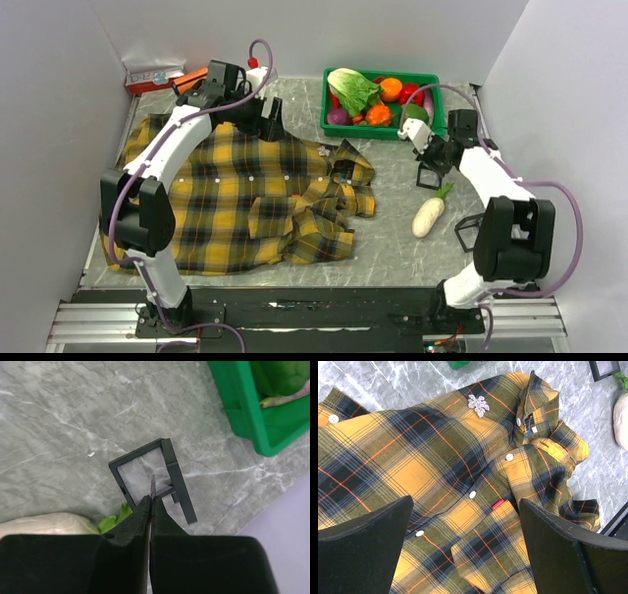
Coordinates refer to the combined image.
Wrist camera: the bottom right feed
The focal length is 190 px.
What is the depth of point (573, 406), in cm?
39.4
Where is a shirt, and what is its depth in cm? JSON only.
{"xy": [439, 472], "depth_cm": 26.2}
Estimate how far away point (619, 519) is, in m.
0.460
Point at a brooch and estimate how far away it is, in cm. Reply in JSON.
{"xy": [478, 405], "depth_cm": 31.4}
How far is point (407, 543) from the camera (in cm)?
29.1
